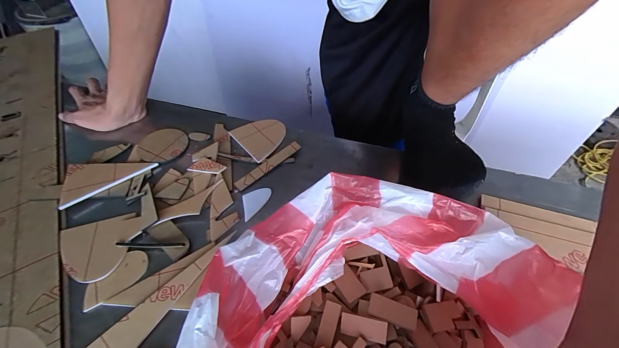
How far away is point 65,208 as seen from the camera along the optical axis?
34.3 centimetres

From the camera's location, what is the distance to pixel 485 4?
18.4 cm

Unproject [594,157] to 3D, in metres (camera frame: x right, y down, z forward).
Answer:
(1.384, -0.079, 1.324)

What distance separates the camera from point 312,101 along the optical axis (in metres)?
1.28

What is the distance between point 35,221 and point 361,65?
51.5 cm

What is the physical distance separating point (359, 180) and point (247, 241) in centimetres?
11.6

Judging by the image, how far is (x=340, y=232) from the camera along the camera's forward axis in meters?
0.23

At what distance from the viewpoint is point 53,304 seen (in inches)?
10.82

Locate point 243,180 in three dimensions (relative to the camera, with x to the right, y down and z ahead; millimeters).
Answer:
(-90, 9, 368)

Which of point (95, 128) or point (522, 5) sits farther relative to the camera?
point (95, 128)

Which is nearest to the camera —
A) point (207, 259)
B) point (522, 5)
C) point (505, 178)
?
point (522, 5)

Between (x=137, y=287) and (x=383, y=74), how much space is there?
0.46 m

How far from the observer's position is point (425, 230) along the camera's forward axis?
0.21 m

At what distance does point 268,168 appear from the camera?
1.248 ft

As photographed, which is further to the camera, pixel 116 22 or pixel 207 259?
pixel 116 22

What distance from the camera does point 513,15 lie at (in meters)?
0.17

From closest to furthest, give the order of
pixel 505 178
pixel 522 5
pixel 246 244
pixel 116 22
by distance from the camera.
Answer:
pixel 522 5 → pixel 246 244 → pixel 116 22 → pixel 505 178

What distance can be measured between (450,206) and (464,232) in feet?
0.07

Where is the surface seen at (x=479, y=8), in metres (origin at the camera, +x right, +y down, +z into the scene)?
(0.118, -0.116, 0.190)

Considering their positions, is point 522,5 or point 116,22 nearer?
point 522,5

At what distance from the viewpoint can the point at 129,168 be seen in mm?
381

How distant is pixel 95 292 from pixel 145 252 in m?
0.06

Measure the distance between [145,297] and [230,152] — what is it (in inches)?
8.26
